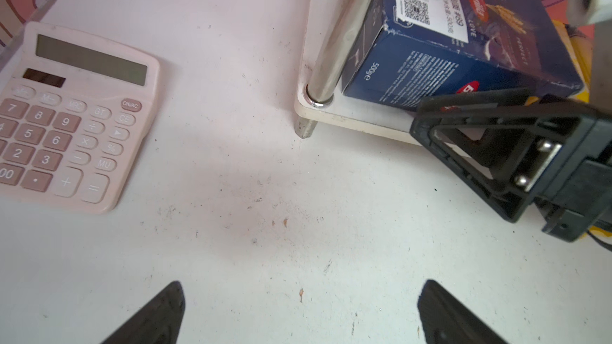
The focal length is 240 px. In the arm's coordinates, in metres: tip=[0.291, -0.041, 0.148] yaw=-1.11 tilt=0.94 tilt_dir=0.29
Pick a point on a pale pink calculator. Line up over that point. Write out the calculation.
Pale pink calculator: pixel (66, 116)
Spot straight below the gripper: (262, 291)
Error right in the image ≈ -0.186 m
Error up in the image ≈ 0.132 m
Image right, in the arm's axes = (cos(yaw), sin(yaw)) = (cos(-1.11), sin(-1.11)) = (0.445, -0.896)
Image up, in the arm's axes = (-sin(yaw), cos(yaw)) = (0.896, 0.445)
Move = error right · image right + error up · image up = -0.186 · (0.445, -0.896) + 0.132 · (0.896, 0.445) = (0.036, 0.225) m
Target = tip + move = (0.291, -0.041) + (0.036, 0.225) = (0.327, 0.184) m
Distance to move = √(0.036² + 0.225²) = 0.228 m
Lined up already (within 0.02 m)? 0.228 ≥ 0.02, so no
